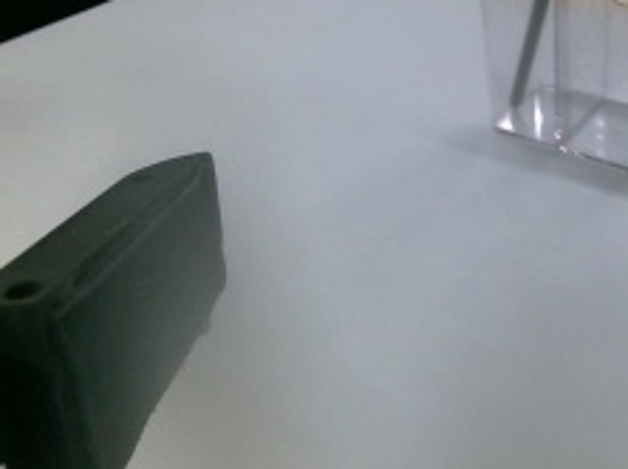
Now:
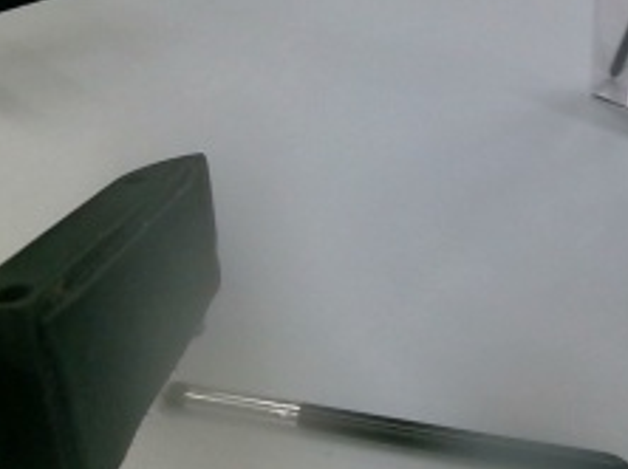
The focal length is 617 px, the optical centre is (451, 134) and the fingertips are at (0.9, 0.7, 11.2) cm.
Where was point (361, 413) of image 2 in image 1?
out of view
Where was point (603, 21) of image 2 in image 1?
[495, 54]
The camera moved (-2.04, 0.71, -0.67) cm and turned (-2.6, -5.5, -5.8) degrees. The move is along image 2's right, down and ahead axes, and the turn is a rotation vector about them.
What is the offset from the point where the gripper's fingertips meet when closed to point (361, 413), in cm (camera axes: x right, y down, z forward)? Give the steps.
In image 1: out of view, so can't triangulate
Depth by eye ≈ 19.8 cm
Right of the camera = (x − centre x) × depth ÷ focal length = (361 − 451) × 19.8 ÷ 617 = -2.9 cm
Down from the camera = (y − centre y) × depth ÷ focal length = (413 − 134) × 19.8 ÷ 617 = 9.0 cm
Offset = (right, down, depth) − fingertips = (-2.9, 9.0, 19.8) − (0.9, 0.7, 11.2) = (-3.8, 8.3, 8.6) cm
Between the fingers? no
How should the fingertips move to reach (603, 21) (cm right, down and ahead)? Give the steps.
In image 1: (495, 54)
Lens distortion: small
Without the rotation = (495, 54) rotated by (2.6, 5.5, 5.8) degrees = (565, 32)
Parallax in x = 565 − 603 = -38 px
Pixels from centre = 565 − 451 = 114 px
Depth = (focal length × move right − pixels from centre × move ahead) ÷ parallax = (617 × (-2.04) − 114 × (-0.67)) ÷ (-38) = (-1258.68 − (-76.38)) ÷ (-38) = -1182.3 ÷ (-38) = 31.1 cm
Right of the camera = (x − centre x) × depth ÷ focal length = (603 − 451) × 31.1 ÷ 617 = 7.7 cm
Down from the camera = (y − centre y) × depth ÷ focal length = (21 − 134) × 31.1 ÷ 617 = -5.7 cm
Offset = (right, down, depth) − fingertips = (7.7, -5.7, 31.1) − (0.9, 0.7, 11.2) = (6.8, -6.4, 19.9) cm
Between the fingers? no
